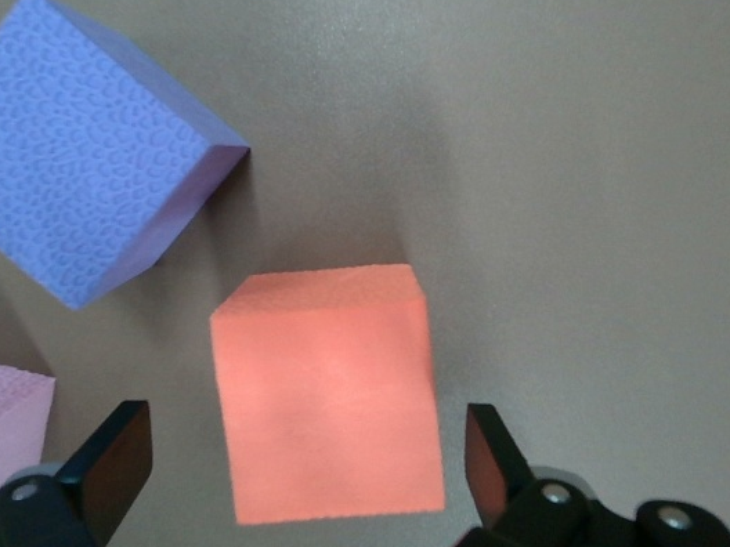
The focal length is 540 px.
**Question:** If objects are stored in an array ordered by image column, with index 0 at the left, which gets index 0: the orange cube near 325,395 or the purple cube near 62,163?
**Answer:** The purple cube.

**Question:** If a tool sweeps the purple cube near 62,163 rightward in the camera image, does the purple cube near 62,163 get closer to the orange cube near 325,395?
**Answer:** Yes.

